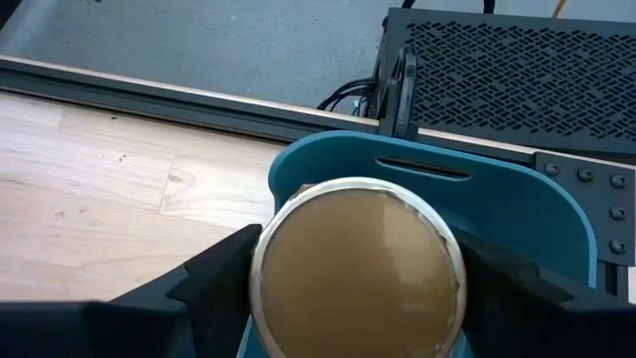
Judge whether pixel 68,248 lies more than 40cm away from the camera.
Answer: no
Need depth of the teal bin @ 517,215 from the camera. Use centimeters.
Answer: 16.7
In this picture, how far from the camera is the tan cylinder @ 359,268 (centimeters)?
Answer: 8.2
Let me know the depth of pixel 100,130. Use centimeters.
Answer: 23.4
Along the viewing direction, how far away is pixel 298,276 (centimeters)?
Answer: 8.3
